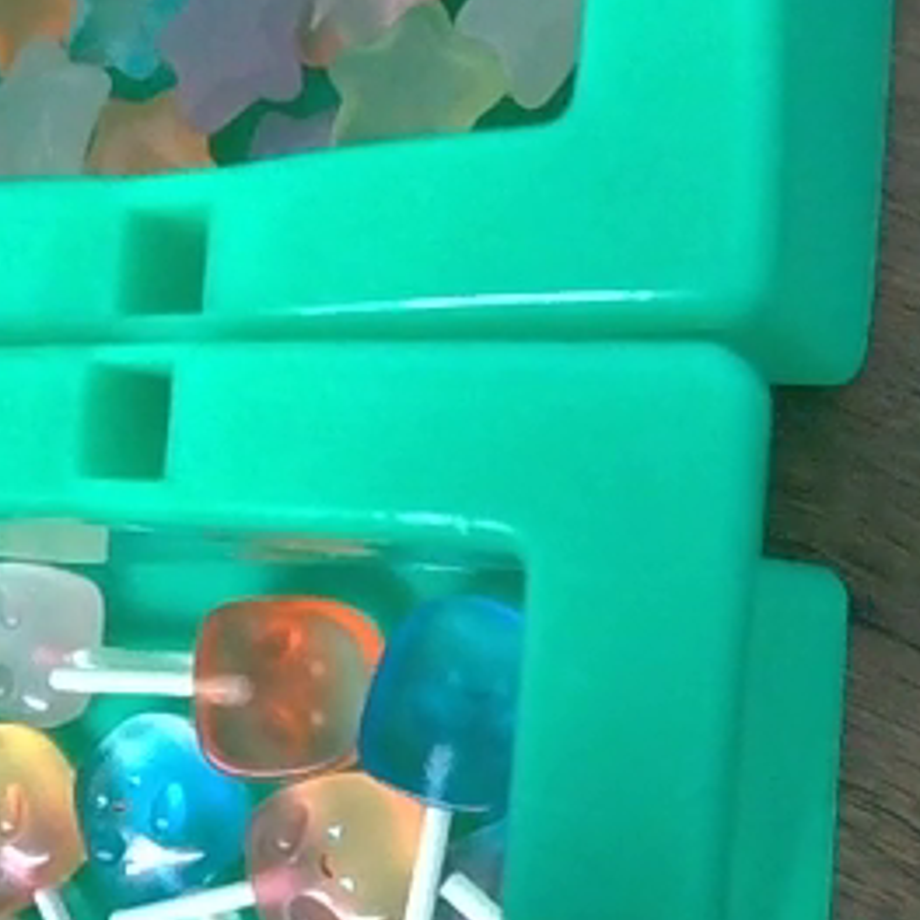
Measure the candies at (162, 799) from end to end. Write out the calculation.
Physical size ≈ 2.2 cm
Edge pixels: (142, 711), (183, 892)
Size in the image = √((183 − 142)² + (892 − 711)²) = 186 px
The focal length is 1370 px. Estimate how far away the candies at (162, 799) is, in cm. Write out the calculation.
Distance = focal length × physical size / size in the image = 1370 × 2.2 / 186 = 16.2 cm
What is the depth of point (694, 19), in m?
0.089
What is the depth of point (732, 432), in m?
0.084
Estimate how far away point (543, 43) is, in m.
0.151
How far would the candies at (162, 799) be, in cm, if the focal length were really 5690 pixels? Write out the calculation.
Distance = focal length × physical size / size in the image = 5690 × 2.2 / 186 = 67.3 cm
